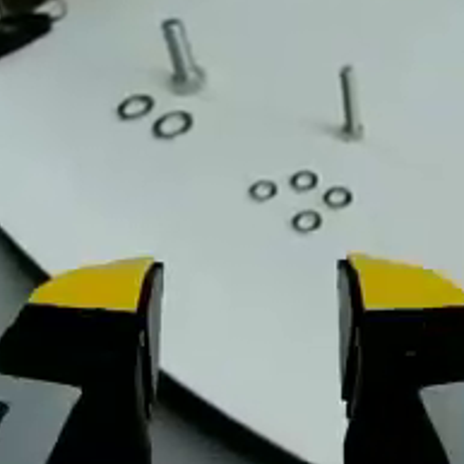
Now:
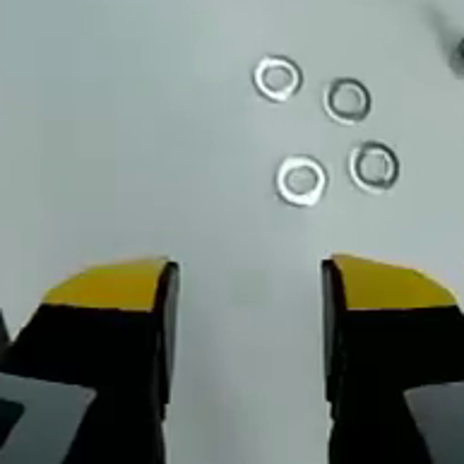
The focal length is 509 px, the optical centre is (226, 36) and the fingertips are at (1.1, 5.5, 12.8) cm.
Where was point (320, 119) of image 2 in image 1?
[295, 195]
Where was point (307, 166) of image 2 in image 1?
[302, 216]
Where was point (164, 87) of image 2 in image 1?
[202, 227]
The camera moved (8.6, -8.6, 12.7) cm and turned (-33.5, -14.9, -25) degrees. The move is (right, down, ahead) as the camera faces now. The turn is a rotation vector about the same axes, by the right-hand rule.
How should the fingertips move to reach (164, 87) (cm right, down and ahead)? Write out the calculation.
In image 1: (202, 227)
Lens distortion: noticeable, but triangulation still works here
Without the rotation = (202, 227) rotated by (33.5, 14.9, 25) degrees = (322, -71)
Parallax in x = 322 - 164 = 158 px
Pixels from centre = 322 - 226 = 96 px
Depth = (focal length · move right - pixels from centre · move ahead) / parallax = (509 · 8.6 - 96 · 12.7) / 158 = (4377.4 - 1219.2) / 158 = 3158.2 / 158 = 20.0 cm
Right of the camera = (x - centre x) · depth / focal length = (164 - 226) · 20.0 / 509 = -2.4 cm
Down from the camera = (y - centre y) · depth / focal length = (87 - 36) · 20.0 / 509 = 2.0 cm
Offset = (right, down, depth) - fingertips = (-2.4, 2.0, 20.0) - (1.1, 5.5, 12.8) = (-3.5, -3.5, 7.2) cm
Would closing now pinch that exact spot? no
